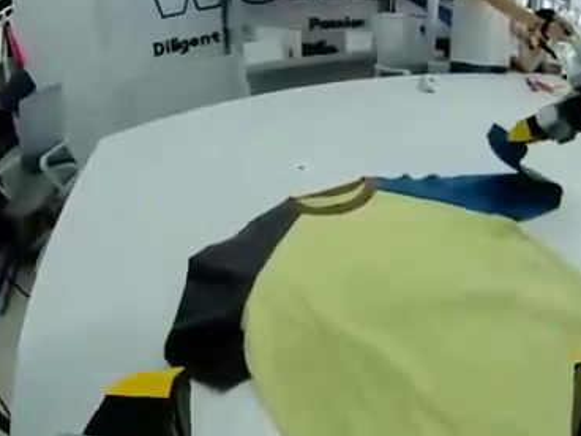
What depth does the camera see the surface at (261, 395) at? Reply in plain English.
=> The surface at (261, 395) is at a depth of 24.5 centimeters.
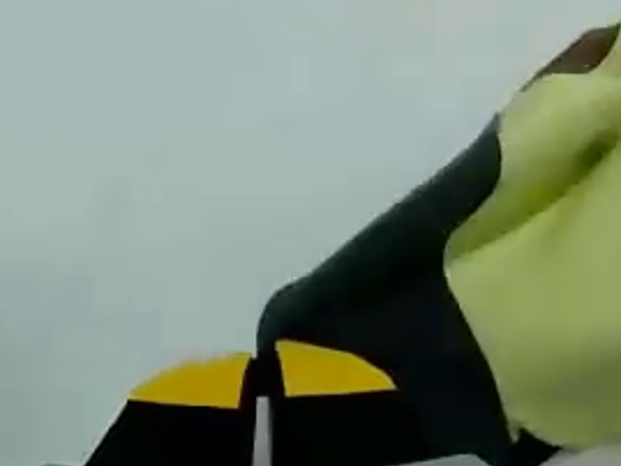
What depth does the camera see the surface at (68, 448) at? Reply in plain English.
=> The surface at (68, 448) is at a depth of 17.8 centimeters.
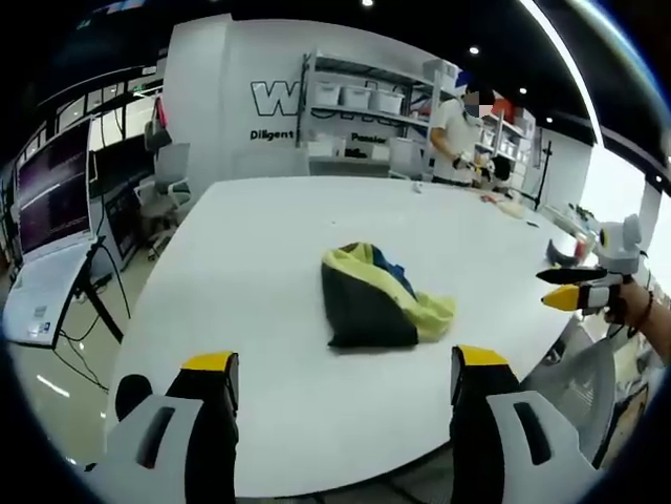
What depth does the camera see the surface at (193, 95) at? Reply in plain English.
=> The surface at (193, 95) is at a depth of 153.3 centimeters.
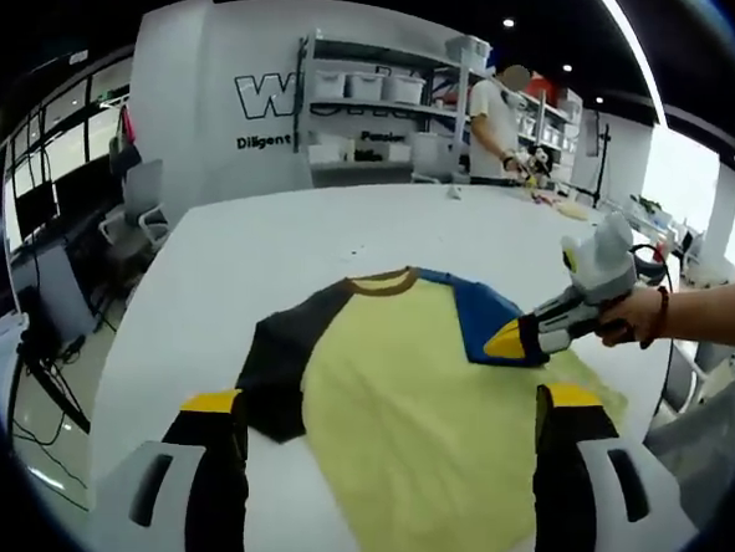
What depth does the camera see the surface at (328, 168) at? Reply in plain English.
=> The surface at (328, 168) is at a depth of 218.8 centimeters.
